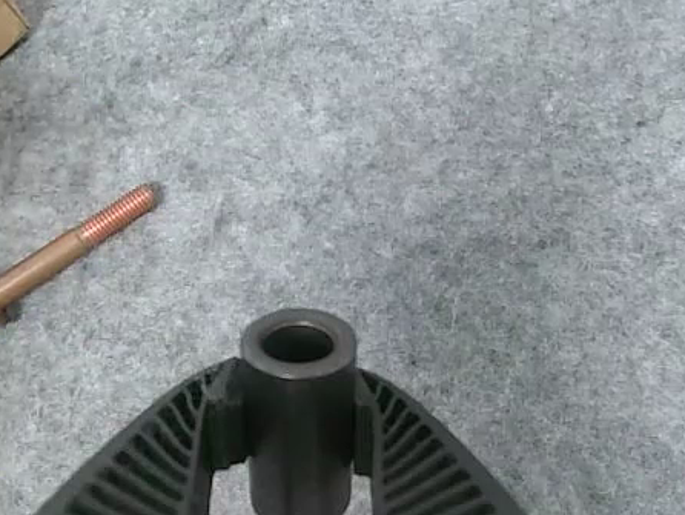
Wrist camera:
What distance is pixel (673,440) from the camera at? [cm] 20.2
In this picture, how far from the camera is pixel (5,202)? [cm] 25.9
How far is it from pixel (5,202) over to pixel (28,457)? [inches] 3.7
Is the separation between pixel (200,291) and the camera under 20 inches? Yes.
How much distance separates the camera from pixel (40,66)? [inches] 11.0
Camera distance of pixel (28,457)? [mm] 224
